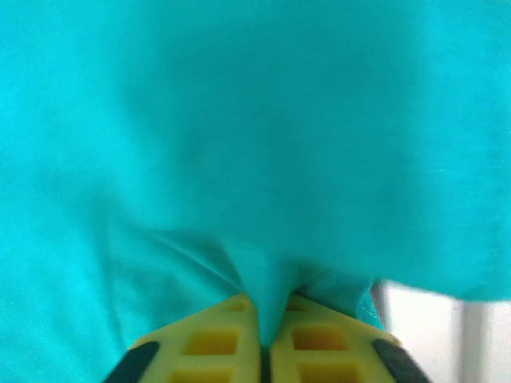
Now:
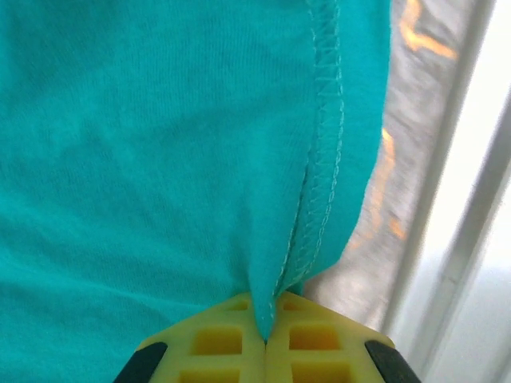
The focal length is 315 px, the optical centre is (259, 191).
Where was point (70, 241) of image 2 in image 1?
out of view
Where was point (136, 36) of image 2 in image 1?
out of view
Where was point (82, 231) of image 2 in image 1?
out of view
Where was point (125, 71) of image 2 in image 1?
out of view
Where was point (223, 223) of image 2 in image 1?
[99, 189]
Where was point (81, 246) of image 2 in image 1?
out of view
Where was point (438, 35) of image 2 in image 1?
out of view
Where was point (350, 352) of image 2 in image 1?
on the gripper
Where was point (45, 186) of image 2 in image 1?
out of view
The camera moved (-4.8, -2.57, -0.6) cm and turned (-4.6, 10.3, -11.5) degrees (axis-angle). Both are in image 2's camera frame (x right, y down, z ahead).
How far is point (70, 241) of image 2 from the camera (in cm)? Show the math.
Same point in image 1: out of view, so can't triangulate
Depth by eye ≈ 8.6 cm
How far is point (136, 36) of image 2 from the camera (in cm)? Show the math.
Same point in image 1: out of view, so can't triangulate
Depth by eye ≈ 6.6 cm
